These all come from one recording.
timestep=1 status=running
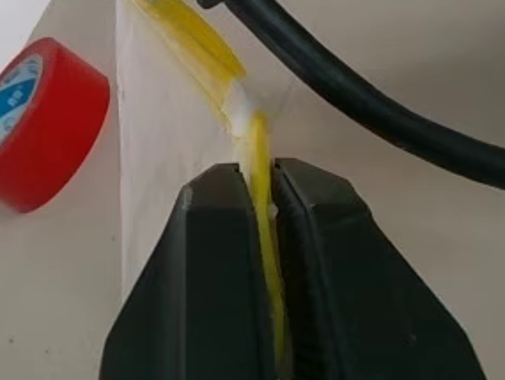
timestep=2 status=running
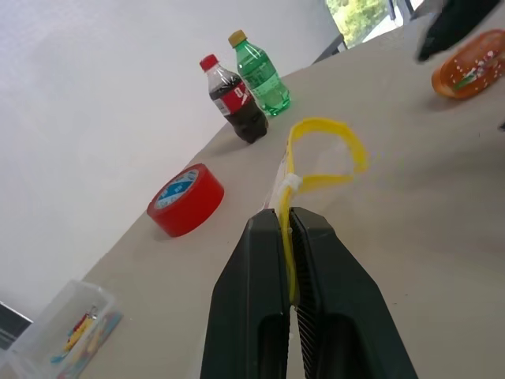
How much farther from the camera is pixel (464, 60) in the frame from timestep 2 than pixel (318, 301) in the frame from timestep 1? 222 millimetres.
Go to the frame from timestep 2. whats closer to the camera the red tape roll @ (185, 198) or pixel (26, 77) The red tape roll @ (185, 198).
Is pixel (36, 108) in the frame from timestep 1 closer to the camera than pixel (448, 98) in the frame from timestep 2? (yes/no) No.
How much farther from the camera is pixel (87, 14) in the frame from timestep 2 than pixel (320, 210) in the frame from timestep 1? 627 millimetres.
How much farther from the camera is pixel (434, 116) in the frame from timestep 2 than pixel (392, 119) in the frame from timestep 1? 202 millimetres.
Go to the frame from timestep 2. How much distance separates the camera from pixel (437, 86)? Approximately 308 millimetres.
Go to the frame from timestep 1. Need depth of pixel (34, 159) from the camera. Approximately 428 millimetres.
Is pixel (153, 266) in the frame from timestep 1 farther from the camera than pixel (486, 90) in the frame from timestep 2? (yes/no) No.
